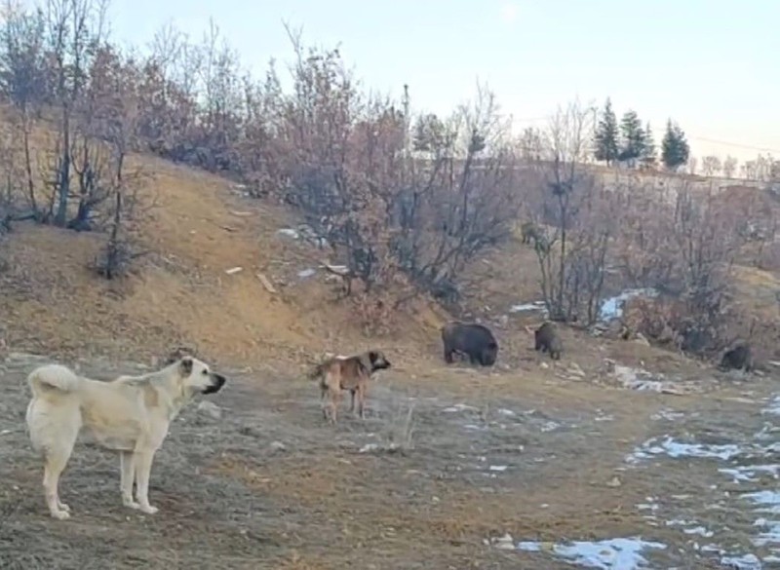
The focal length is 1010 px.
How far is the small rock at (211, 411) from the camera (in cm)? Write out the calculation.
Edge pixels: (197, 405), (221, 414)
Actual size ~ 28.1 cm
Size in pixels = sqrt((221 - 197)**2 + (414 - 405)**2) = 26 px
Distance from the camera = focal length * actual size / size in pixels = 1010 * 28.1 / 26 = 1091.6 cm
